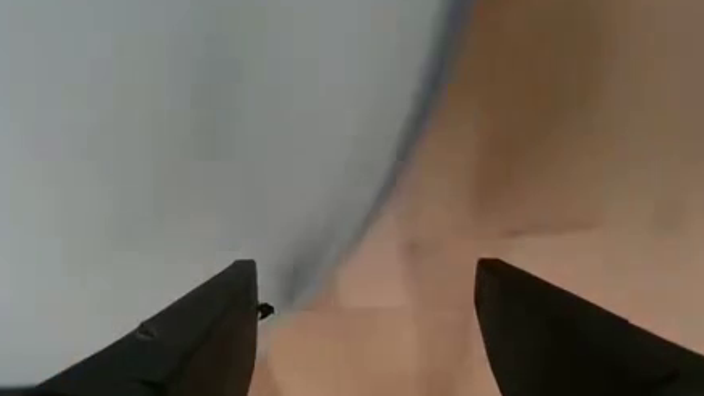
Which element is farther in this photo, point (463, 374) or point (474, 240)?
point (463, 374)

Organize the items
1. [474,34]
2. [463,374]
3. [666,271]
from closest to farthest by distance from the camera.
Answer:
[474,34]
[666,271]
[463,374]

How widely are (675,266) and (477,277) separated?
46mm

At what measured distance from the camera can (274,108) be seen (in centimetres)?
10.8

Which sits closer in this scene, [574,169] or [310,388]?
[574,169]

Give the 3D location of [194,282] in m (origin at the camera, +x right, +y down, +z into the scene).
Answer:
(-0.042, 0.023, 0.137)

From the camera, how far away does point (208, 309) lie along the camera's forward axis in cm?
8.0

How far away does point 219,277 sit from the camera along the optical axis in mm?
95

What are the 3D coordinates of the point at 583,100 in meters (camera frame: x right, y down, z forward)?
(0.044, -0.019, 0.102)

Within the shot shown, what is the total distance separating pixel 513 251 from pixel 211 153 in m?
0.07

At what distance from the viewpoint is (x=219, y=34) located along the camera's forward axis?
101mm

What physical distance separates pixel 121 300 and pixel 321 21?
0.320 ft

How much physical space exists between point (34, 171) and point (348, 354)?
94mm

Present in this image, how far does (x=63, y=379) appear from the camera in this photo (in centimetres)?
6.0

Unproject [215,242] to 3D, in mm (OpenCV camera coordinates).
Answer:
(-34, 11, 129)

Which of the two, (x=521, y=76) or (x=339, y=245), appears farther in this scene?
(x=339, y=245)

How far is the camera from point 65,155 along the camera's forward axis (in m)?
0.12

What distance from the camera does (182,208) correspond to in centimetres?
12.4

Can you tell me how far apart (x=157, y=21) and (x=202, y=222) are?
4.8cm

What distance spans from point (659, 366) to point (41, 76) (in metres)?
0.12

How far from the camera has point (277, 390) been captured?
157mm

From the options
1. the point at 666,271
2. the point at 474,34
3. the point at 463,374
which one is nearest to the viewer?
the point at 474,34

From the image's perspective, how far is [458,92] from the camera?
10.3 centimetres
